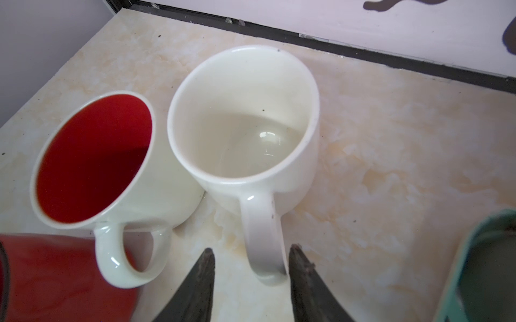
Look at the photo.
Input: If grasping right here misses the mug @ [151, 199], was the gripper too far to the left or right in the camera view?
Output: right
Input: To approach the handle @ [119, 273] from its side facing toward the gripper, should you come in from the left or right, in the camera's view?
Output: right
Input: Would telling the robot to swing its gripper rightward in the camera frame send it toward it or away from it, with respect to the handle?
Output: away from it
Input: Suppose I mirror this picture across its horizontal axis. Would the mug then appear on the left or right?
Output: left
